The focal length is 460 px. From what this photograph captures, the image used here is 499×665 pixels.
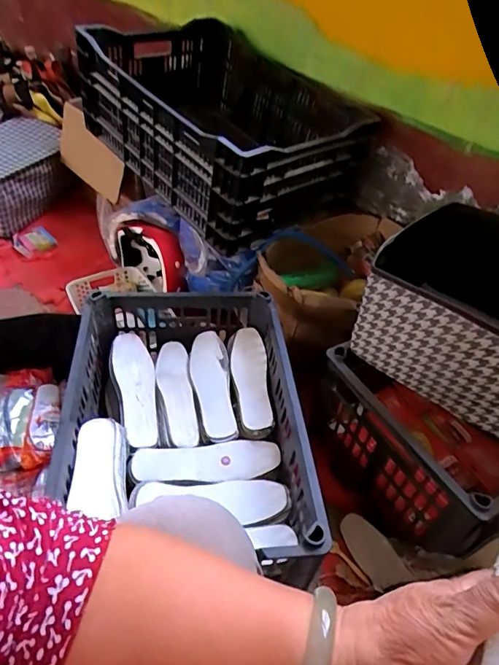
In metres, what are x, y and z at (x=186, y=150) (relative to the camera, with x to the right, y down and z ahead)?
(-0.129, -0.373, 0.939)

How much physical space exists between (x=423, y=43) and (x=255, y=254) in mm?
538

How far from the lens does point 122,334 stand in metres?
0.882

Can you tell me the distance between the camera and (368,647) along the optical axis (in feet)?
0.831

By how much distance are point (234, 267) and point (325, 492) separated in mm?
519

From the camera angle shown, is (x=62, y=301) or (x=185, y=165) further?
(x=62, y=301)

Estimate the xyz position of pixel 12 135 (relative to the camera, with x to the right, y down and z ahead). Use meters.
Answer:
(-0.751, -0.626, 1.454)

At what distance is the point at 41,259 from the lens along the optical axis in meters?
1.364

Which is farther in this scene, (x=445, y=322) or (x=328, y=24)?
(x=328, y=24)

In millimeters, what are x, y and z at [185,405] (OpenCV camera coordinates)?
(-114, 131, 817)

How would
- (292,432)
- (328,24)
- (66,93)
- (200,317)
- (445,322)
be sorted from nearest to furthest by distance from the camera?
(445,322)
(292,432)
(200,317)
(328,24)
(66,93)

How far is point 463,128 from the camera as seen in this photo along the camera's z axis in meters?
0.930

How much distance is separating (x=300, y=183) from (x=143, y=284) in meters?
0.503

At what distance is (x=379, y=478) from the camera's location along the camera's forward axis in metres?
0.819

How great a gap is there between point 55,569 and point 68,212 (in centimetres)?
134.3

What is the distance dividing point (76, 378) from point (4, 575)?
1.548 feet

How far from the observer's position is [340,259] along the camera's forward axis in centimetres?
117.8

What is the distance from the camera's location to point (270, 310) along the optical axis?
2.844 ft

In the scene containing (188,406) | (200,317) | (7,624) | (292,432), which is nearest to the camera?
(7,624)

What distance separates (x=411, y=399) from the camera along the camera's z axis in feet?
3.122

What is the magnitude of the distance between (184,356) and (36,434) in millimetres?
328

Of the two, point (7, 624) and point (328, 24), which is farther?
point (328, 24)

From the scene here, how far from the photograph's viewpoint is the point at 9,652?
24.4 cm
